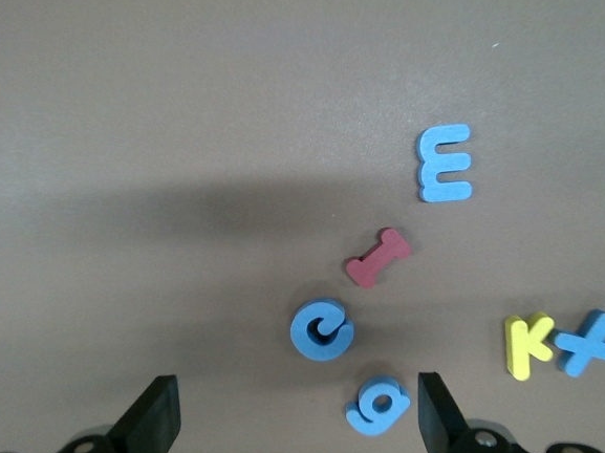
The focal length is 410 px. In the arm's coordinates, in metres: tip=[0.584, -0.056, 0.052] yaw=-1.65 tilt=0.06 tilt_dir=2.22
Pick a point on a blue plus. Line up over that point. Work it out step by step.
Blue plus: pixel (586, 345)
Where the gripper would land: (307, 334)
Error right in the picture ≈ 0.144 m
Error up in the picture ≈ -0.007 m
Picture right, in the arm's axes = (cos(yaw), sin(yaw)) = (cos(-1.65), sin(-1.65)) = (-0.079, -0.997)
Picture up, in the arm's axes = (-sin(yaw), cos(yaw)) = (0.997, -0.079)
Move = error right · picture right + error up · picture up = 0.144 · (-0.079, -0.997) + (-0.007) · (0.997, -0.079) = (-0.018, -0.143) m
New position = tip + move = (0.584, -0.056) + (-0.018, -0.143) = (0.566, -0.199) m
Distance to move = √((-0.018)² + (-0.143)²) = 0.144 m
Lined up to begin with (within 0.02 m)? 0.144 ≥ 0.02, so no
